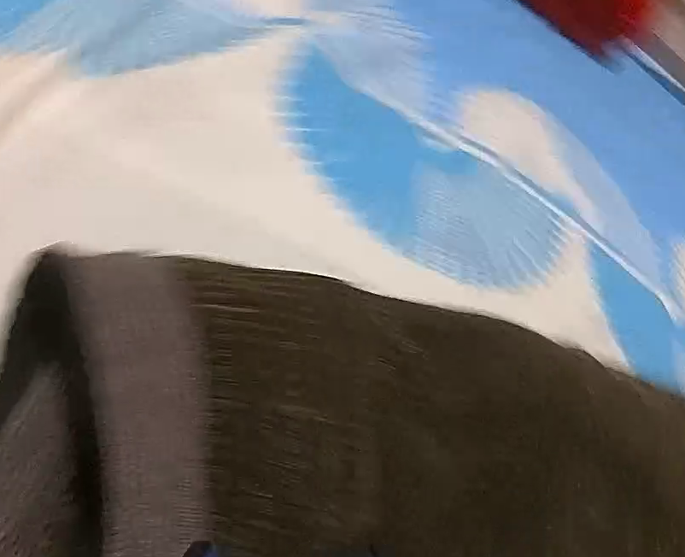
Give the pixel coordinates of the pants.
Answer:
[484,449]

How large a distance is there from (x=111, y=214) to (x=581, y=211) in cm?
40.7

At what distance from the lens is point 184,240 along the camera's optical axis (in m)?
0.305

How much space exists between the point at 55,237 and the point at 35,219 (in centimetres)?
1.3

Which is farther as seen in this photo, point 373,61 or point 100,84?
point 373,61

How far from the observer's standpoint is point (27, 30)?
325mm

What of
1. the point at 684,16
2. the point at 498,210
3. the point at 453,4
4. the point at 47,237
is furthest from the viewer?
the point at 684,16

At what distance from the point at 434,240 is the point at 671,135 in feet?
2.003

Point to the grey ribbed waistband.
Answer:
(135, 415)

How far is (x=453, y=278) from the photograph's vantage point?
39.8cm

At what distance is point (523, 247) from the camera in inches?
18.07

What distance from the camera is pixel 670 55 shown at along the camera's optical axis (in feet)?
3.536

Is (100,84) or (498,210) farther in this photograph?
(498,210)

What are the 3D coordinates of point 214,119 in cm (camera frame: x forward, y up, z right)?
(36.0, 9.5, -7.2)

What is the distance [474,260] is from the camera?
41.8 cm

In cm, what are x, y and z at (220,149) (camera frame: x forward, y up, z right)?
(35.0, 7.5, -6.7)

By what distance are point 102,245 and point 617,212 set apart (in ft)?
1.591

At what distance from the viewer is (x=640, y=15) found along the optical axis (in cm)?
78.7

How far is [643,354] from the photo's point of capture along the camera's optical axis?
482 millimetres
